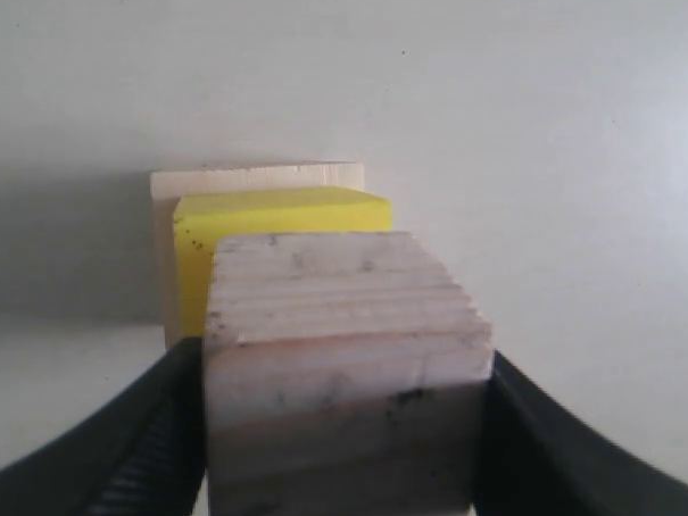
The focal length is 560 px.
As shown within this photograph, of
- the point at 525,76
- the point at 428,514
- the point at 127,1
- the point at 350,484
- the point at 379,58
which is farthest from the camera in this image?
the point at 525,76

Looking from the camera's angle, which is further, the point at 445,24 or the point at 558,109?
the point at 558,109

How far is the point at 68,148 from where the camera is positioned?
0.855ft

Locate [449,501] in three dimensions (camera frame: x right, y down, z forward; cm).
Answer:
(1.2, 2.7, 6.5)

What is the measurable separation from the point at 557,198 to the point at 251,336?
0.29m

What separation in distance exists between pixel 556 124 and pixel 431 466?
0.30m

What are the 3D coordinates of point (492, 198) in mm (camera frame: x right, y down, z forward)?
(86, -35, 323)

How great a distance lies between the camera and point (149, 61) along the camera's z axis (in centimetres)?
26.3

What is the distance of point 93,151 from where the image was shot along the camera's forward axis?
0.26 meters

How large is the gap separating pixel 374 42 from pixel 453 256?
12.6cm

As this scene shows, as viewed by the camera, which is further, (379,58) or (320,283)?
(379,58)

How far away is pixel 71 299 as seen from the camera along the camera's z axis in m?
0.27

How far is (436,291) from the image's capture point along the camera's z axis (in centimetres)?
10.5

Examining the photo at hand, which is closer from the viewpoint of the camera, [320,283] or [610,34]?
[320,283]

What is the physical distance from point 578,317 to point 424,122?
157 millimetres

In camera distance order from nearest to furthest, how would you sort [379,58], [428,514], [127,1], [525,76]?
1. [428,514]
2. [127,1]
3. [379,58]
4. [525,76]

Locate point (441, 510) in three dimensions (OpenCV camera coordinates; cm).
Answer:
(1.1, 2.7, 6.3)

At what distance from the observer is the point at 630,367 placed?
369mm

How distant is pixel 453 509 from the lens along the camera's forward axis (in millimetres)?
63

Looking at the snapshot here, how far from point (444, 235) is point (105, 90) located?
0.19m

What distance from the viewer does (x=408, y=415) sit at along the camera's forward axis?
0.318 feet

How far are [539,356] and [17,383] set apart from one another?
286 mm

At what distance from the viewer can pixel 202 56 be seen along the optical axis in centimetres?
26.9
